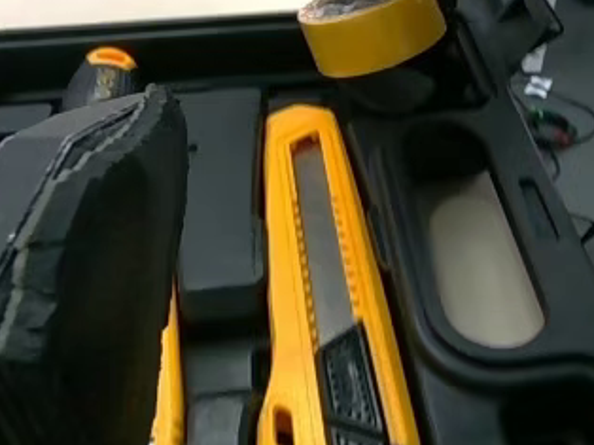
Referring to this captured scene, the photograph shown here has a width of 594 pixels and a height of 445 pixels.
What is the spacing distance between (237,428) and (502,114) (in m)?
0.14

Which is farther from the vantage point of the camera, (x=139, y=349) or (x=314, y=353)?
(x=314, y=353)

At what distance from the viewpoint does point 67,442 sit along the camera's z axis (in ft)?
0.21

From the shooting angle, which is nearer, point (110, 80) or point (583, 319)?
point (583, 319)

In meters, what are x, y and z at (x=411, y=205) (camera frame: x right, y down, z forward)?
(0.035, -0.005, 0.225)

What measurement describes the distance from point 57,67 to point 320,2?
3.83 inches

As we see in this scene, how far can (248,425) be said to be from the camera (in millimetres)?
181

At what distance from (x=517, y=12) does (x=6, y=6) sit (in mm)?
269

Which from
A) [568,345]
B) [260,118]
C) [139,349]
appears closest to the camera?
[139,349]

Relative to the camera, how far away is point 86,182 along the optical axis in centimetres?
6.8

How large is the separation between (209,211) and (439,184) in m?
0.07

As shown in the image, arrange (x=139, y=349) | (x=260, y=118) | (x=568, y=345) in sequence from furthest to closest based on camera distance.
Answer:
(x=260, y=118) → (x=568, y=345) → (x=139, y=349)

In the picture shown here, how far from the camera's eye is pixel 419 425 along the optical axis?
0.591 feet

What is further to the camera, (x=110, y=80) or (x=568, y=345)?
(x=110, y=80)

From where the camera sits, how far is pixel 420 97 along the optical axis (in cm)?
25.4

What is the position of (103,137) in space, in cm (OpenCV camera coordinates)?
(-1.9, -0.9, 7.7)

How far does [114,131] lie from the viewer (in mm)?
79

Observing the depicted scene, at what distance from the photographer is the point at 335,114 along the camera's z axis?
26.2 centimetres

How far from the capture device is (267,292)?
0.21 metres

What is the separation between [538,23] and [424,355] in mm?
130

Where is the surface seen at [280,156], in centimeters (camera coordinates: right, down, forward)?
(-0.5, -2.2, 24.4)

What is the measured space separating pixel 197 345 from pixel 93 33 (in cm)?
13.2

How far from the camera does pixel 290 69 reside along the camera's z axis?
0.28 metres
